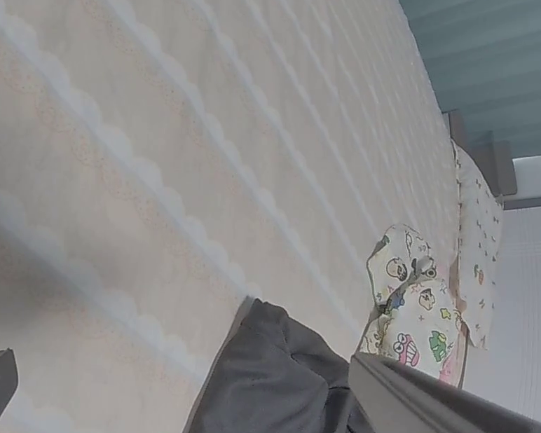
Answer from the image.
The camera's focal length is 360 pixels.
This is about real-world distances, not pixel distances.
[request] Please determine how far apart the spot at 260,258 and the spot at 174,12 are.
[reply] The actual distance between the spot at 260,258 and the spot at 174,12 is close to 0.215 m.
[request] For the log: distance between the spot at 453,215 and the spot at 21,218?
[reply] Going straight from the spot at 453,215 to the spot at 21,218 covers 1.327 m.
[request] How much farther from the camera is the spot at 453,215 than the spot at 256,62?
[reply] The depth gap between the spot at 256,62 and the farther spot at 453,215 is 0.907 m.
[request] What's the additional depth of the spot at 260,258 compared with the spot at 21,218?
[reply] The extra depth of the spot at 260,258 over the spot at 21,218 is 0.165 m.
